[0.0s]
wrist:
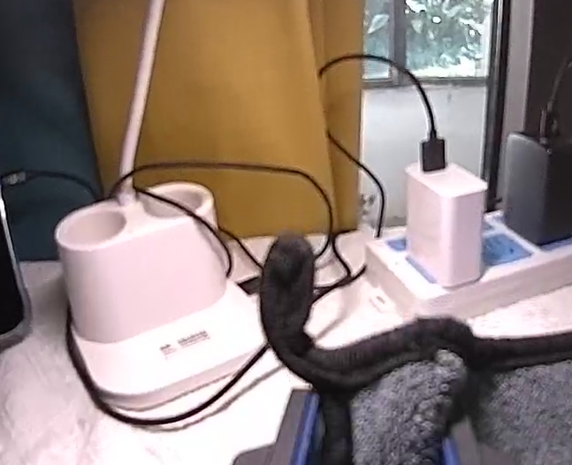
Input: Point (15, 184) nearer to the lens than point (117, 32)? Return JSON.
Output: {"estimate": false}
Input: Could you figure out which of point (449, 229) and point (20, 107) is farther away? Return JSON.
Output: {"estimate": "point (20, 107)"}
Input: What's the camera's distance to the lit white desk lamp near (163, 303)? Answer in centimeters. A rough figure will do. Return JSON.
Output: {"estimate_cm": 29}
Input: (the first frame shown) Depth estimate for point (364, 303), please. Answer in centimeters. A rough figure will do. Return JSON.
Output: {"estimate_cm": 32}
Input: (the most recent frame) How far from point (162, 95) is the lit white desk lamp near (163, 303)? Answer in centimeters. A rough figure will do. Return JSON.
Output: {"estimate_cm": 11}
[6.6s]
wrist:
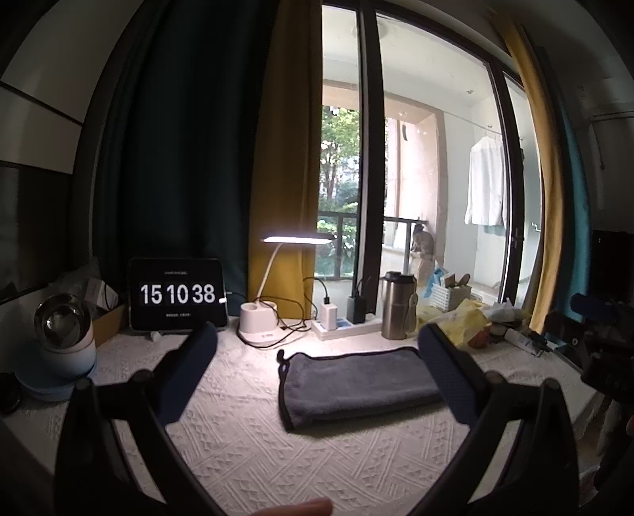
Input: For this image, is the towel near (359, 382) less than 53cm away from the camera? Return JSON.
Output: {"estimate": true}
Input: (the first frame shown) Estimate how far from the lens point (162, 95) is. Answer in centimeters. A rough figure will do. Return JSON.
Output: {"estimate_cm": 28}
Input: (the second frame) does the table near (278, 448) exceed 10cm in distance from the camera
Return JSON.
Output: {"estimate": true}
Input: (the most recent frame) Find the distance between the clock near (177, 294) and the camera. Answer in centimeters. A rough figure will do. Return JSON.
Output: {"estimate_cm": 51}
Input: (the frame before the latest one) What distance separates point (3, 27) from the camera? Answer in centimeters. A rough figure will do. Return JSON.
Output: {"estimate_cm": 29}
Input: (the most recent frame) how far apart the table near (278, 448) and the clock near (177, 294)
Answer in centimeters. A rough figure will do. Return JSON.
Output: {"estimate_cm": 42}
